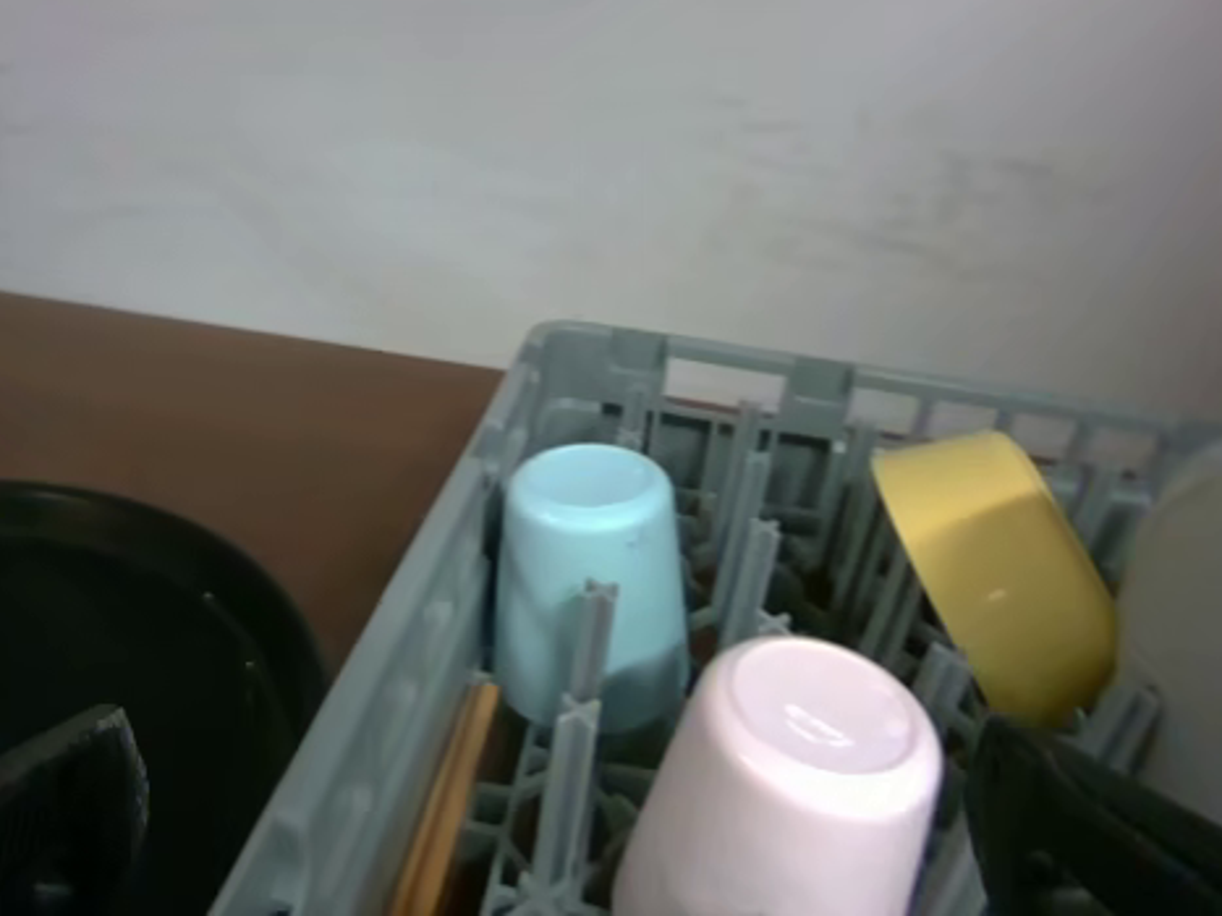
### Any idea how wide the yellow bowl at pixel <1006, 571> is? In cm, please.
5.1

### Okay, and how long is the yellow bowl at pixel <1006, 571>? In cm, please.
9.8

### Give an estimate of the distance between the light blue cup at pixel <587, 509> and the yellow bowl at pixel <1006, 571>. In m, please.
0.137

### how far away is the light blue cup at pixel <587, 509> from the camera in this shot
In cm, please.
27.6

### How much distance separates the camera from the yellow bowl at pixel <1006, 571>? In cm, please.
27.4

